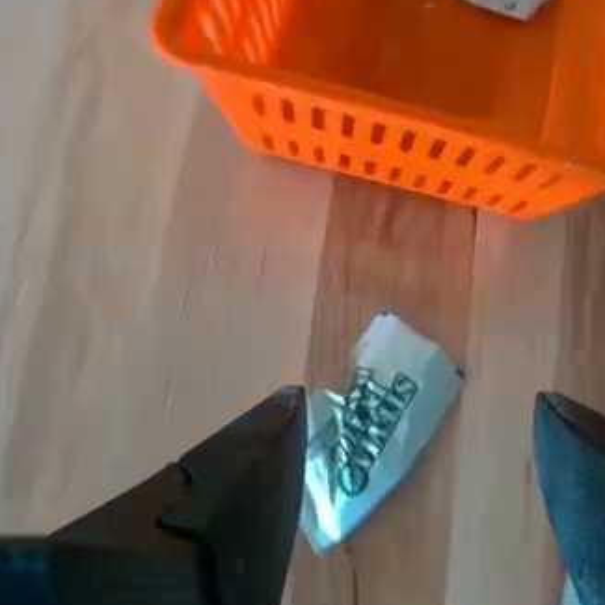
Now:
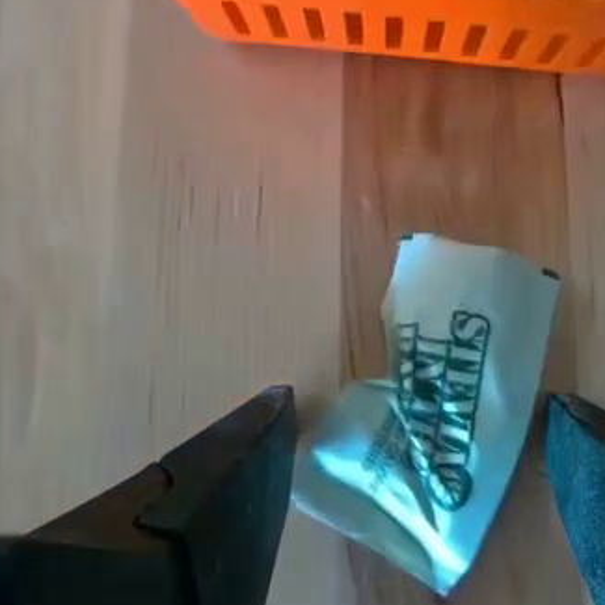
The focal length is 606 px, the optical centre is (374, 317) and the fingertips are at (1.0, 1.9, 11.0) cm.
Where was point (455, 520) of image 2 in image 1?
[346, 503]
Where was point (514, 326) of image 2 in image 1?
[429, 394]
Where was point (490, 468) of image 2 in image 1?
[382, 477]
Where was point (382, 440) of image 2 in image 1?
[321, 434]
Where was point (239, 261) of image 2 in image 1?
[243, 301]
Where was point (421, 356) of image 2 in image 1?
[368, 391]
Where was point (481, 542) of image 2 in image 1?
[355, 524]
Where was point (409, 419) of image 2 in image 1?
[345, 427]
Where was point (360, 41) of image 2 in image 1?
[347, 168]
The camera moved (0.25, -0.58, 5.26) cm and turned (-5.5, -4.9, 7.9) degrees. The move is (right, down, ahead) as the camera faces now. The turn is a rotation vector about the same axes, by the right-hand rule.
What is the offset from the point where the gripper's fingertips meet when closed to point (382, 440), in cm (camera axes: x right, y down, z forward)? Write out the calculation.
Match in image 1: (321, 434)
Lens distortion: small
Corrected for the turn = (321, 434) rotated by (5.5, 4.9, -7.9) degrees = (386, 377)
Disparity in y = 377 - 440 = -63 px
Pixels from centre = 377 - 317 = 60 px
Depth = (focal length * move down - pixels from centre * move ahead) / disparity = (606 * (-0.58) - 60 * 5.26) / (-63) = (-351.48 - 315.6) / (-63) = -667.08 / (-63) = 10.6 cm
Right of the camera = (x - centre x) * depth / focal length = (382 - 374) * 10.6 / 606 = 0.1 cm
Down from the camera = (y - centre y) * depth / focal length = (440 - 317) * 10.6 / 606 = 2.2 cm
From the fingertips = (right, down, depth) - fingertips = (0.1, 2.2, 10.6) - (1.0, 1.9, 11.0) = (-0.9, 0.3, -0.4) cm
Between the fingers? yes
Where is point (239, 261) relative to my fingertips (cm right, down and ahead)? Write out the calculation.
Match in image 1: (243, 301)
Lens distortion: small
Corrected for the turn = (243, 301) rotated by (5.5, 4.9, -7.9) degrees = (291, 258)
Disparity in x = 291 - 239 = 52 px
Pixels from centre = 291 - 374 = -83 px
Depth = (focal length * move right - pixels from centre * move ahead) / disparity = (606 * 0.25 - (-83) * 5.26) / 52 = (151.5 - (-436.58)) / 52 = 588.08 / 52 = 11.3 cm
Right of the camera = (x - centre x) * depth / focal length = (239 - 374) * 11.3 / 606 = -2.5 cm
Down from the camera = (y - centre y) * depth / focal length = (261 - 317) * 11.3 / 606 = -1.0 cm
From the fingertips = (right, down, depth) - fingertips = (-2.5, -1.0, 11.3) - (1.0, 1.9, 11.0) = (-3.5, -2.9, 0.3) cm
Between the fingers? no
